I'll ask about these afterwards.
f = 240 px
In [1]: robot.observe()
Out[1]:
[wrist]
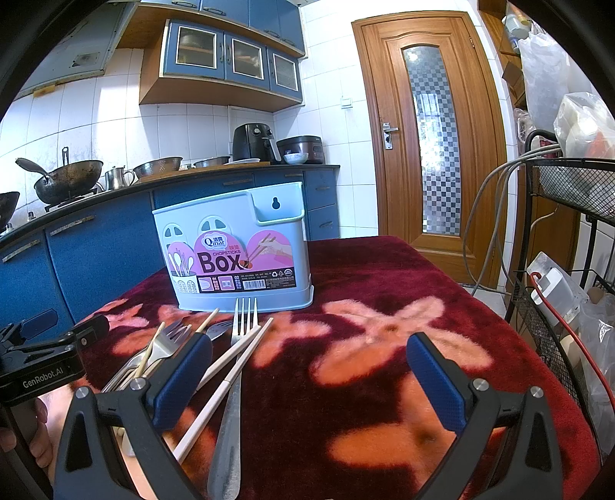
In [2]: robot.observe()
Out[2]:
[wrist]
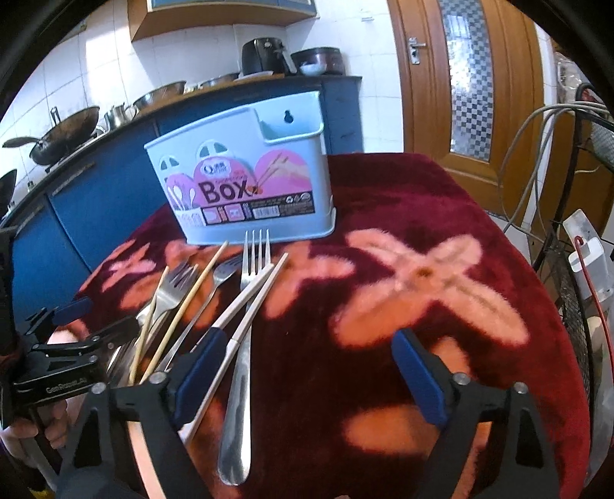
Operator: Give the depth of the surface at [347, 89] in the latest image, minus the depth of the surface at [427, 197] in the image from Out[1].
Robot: -207 millimetres
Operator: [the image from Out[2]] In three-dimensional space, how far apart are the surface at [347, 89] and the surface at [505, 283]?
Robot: 1441 millimetres
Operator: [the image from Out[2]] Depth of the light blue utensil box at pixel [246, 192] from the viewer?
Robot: 214 millimetres
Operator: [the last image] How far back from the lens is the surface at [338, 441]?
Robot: 94 millimetres
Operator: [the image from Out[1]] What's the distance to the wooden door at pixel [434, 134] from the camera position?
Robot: 1125 millimetres
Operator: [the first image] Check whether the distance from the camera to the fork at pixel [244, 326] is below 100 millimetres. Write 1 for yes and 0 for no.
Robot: 0
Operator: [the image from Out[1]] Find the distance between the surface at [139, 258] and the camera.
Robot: 602 millimetres
